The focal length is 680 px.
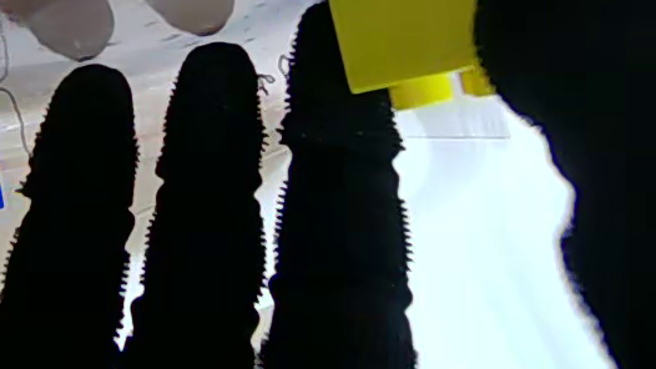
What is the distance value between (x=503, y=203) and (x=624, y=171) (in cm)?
64.7

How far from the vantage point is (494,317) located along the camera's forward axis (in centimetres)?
66.2

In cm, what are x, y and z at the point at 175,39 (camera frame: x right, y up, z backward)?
(-2.8, 2.6, -12.0)

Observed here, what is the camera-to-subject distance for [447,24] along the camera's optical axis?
9.8 centimetres

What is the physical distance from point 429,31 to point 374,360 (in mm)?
49

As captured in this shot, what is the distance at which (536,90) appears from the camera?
75mm

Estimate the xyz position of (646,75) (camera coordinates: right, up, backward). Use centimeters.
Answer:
(2.8, 1.0, -6.8)

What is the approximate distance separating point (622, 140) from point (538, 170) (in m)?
0.69

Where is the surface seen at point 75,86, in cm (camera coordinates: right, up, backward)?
(-4.3, 1.6, -11.1)

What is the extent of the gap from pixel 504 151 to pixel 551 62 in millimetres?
661

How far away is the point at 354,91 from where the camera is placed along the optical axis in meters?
0.11

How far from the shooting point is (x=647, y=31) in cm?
7.0

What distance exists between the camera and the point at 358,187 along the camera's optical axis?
121 millimetres

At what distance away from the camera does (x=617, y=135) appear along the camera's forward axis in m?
0.07

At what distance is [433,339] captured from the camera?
62.1cm

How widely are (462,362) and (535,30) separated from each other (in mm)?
584

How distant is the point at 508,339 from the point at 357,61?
590 millimetres

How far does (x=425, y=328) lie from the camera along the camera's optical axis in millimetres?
620
